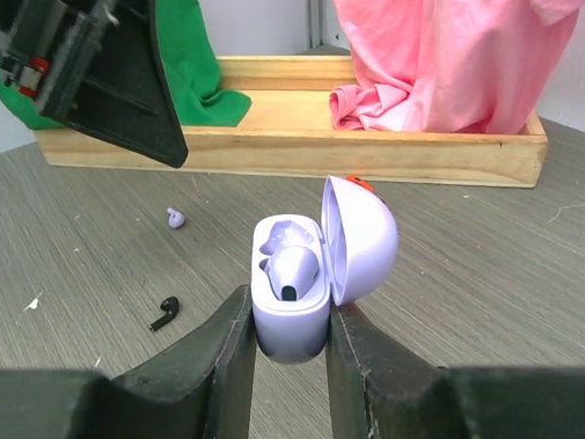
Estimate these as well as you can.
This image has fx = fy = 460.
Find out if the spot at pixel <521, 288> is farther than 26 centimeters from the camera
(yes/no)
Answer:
yes
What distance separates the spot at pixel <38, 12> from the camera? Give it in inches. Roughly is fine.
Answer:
About 8 inches from the camera.
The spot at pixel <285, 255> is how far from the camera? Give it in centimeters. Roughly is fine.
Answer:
Estimated at 12 centimeters.
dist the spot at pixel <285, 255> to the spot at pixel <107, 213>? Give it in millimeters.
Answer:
Close to 411 millimeters.
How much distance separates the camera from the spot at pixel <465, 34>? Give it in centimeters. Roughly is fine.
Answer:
Roughly 40 centimeters.
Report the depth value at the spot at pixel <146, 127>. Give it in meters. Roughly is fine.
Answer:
That's 0.25 meters.
